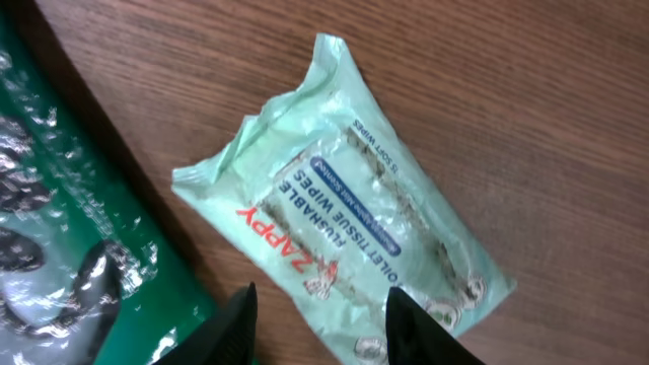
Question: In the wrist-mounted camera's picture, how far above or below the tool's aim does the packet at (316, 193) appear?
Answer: 1.4 centimetres up

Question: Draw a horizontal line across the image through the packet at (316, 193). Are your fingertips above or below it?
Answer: below

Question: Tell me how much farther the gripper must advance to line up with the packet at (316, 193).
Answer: 4.2 centimetres

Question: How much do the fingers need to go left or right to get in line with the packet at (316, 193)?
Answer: 0.2 centimetres left

